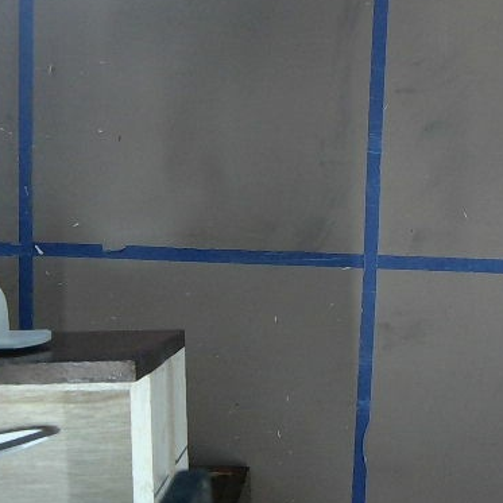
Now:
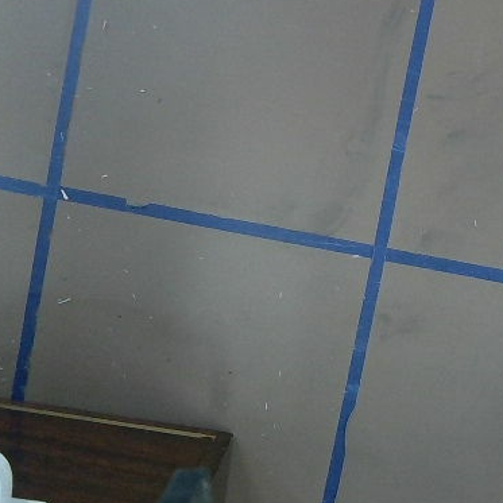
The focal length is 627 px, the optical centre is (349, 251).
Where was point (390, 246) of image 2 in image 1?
[380, 252]
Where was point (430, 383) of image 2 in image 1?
[443, 387]
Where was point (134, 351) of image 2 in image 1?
hidden
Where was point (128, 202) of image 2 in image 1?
[105, 248]
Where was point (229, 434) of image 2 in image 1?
[246, 468]
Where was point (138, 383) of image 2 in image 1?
hidden
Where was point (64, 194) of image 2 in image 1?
[38, 250]
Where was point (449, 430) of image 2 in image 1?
[470, 432]
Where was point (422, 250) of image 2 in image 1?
[414, 252]
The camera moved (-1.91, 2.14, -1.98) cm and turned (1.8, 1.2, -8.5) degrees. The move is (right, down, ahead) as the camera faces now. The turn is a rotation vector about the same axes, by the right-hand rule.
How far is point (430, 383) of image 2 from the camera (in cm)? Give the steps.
Match in image 1: (443, 387)
Lens distortion: small
Without the rotation = (443, 387) rotated by (-1.8, -1.2, 8.5) degrees = (408, 419)
Shift in y = 419 - 383 = 36 px
Pixels from centre = 419 - 251 = 168 px
Depth = (focal length · move down - pixels from centre · move ahead) / shift = (627 · 2.14 - 168 · (-1.98)) / 36 = (1341.78 - (-332.64)) / 36 = 1674.42 / 36 = 46.5 cm
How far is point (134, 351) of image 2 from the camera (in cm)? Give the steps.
Match in image 1: hidden, so can't triangulate
Estimated depth ≈ 46.6 cm
